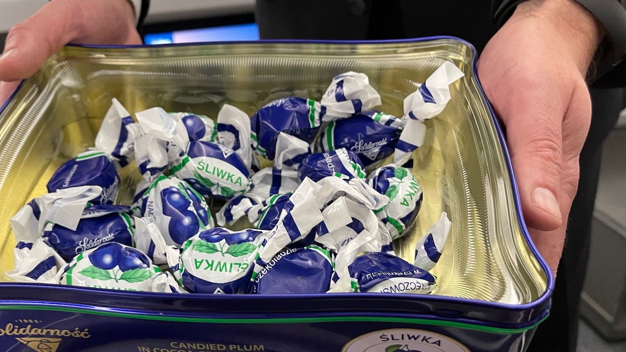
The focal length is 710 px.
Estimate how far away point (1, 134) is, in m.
0.346
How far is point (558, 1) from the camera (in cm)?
33.0
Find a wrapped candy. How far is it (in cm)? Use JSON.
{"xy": [311, 112], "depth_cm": 36.7}
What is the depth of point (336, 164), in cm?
34.3
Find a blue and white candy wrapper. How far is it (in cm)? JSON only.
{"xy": [117, 270], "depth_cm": 30.0}
